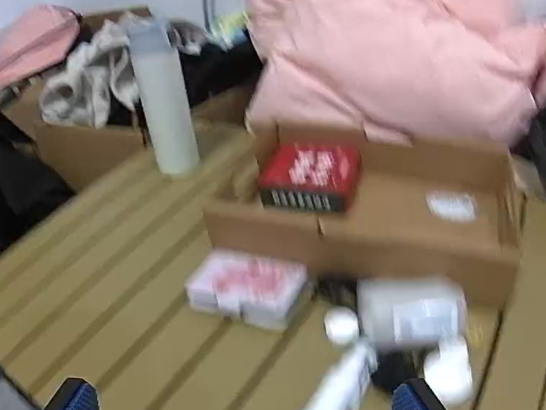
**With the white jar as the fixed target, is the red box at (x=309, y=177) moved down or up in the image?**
Down.

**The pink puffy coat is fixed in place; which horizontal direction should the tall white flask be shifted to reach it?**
Right.

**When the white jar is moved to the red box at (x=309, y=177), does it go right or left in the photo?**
Left.

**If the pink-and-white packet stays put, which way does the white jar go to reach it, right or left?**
Left.

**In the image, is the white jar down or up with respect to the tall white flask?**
Down.

